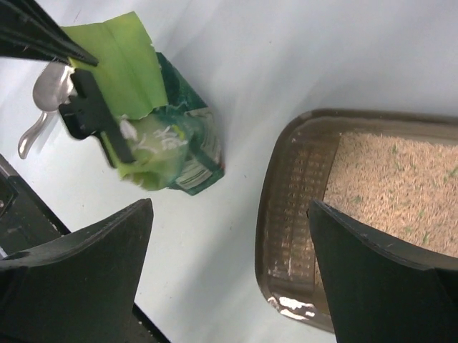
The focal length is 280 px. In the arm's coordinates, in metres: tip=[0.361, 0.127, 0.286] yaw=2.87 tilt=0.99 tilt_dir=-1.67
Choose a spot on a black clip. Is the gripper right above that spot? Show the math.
Black clip: at (86, 117)
Where the gripper would land: (272, 199)
Error right in the picture ≈ -0.144 m
Error up in the picture ≈ 0.074 m
Picture right, in the arm's axes = (cos(yaw), sin(yaw)) = (cos(2.87), sin(2.87)) = (-0.963, 0.268)
Picture up, in the arm's axes = (-sin(yaw), cos(yaw)) = (-0.268, -0.963)
Move = error right × picture right + error up × picture up = -0.144 × (-0.963, 0.268) + 0.074 × (-0.268, -0.963) = (0.119, -0.110) m
Target = tip + move = (0.361, 0.127) + (0.119, -0.110) = (0.480, 0.017) m
Length of the move = √(0.119² + (-0.110)²) = 0.162 m
Lined up (within 0.02 m)? 0.162 ≥ 0.02, so no
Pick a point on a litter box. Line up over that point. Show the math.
Litter box: at (308, 144)
Where the gripper would land: (272, 199)
Error right in the picture ≈ 0.044 m
Error up in the picture ≈ 0.064 m
Picture right, in the arm's axes = (cos(yaw), sin(yaw)) = (cos(2.87), sin(2.87)) = (-0.963, 0.268)
Picture up, in the arm's axes = (-sin(yaw), cos(yaw)) = (-0.268, -0.963)
Move = error right × picture right + error up × picture up = 0.044 × (-0.963, 0.268) + 0.064 × (-0.268, -0.963) = (-0.060, -0.050) m
Target = tip + move = (0.361, 0.127) + (-0.060, -0.050) = (0.301, 0.077) m
Length of the move = √((-0.060)² + (-0.050)²) = 0.078 m
Lined up before the move (within 0.02 m)? 0.078 ≥ 0.02, so no
